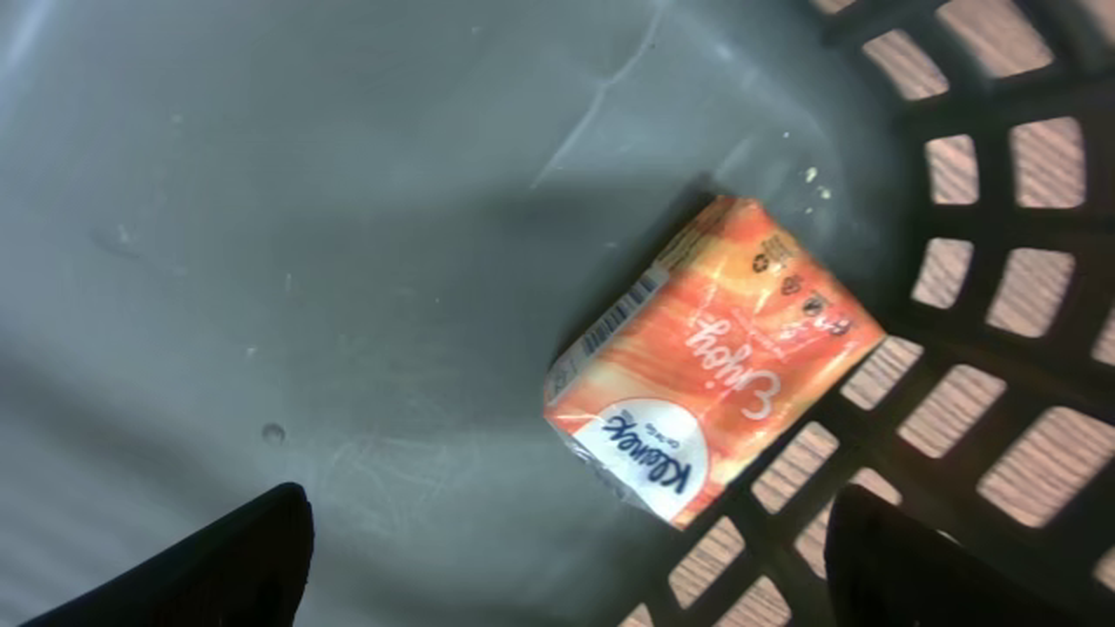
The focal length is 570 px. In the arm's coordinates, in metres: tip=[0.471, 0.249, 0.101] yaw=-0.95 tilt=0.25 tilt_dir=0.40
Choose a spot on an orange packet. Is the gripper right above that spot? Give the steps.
Orange packet: pixel (633, 410)
Where the gripper would land: (541, 362)
Offset right in the image: about 0.025 m
Offset up in the image: about -0.005 m
Image right, in the arm's axes = (cos(yaw), sin(yaw)) = (cos(-0.95), sin(-0.95)) = (0.582, -0.813)
Image up, in the arm's axes = (-sin(yaw), cos(yaw)) = (0.813, 0.582)
Move = offset right * image right + offset up * image up = 0.025 * (0.582, -0.813) + (-0.005) * (0.813, 0.582) = (0.010, -0.023) m
Goal = tip + move = (0.471, 0.249) + (0.010, -0.023) = (0.481, 0.226) m
Distance to move = sqrt(0.010^2 + (-0.023)^2) = 0.025 m
Lined up (within 0.02 m)? 0.025 >= 0.02, so no
